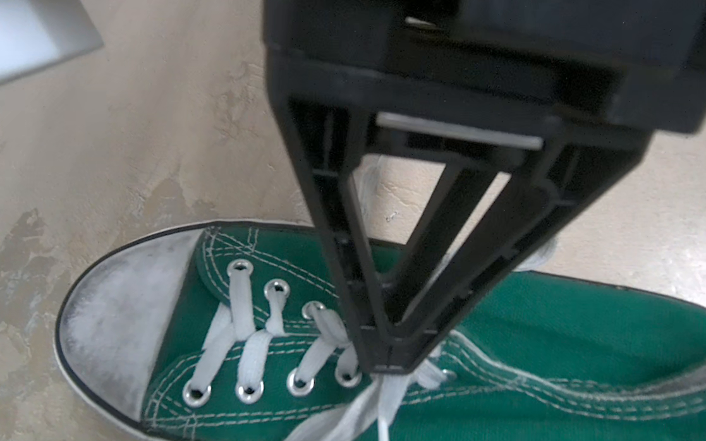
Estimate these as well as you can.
foreground pick, the point at (x=369, y=283) vs the point at (x=652, y=262): The point at (x=369, y=283).
direct distance the point at (x=180, y=268)–the point at (x=652, y=262): 7.4 in.
nearer of the point at (x=690, y=121) and the point at (x=616, y=371): The point at (x=690, y=121).
the point at (x=180, y=268) camera distance: 6.7 in.
distance camera to the point at (x=351, y=388): 5.4 in.
the point at (x=150, y=313) z distance from camera: 6.4 in.
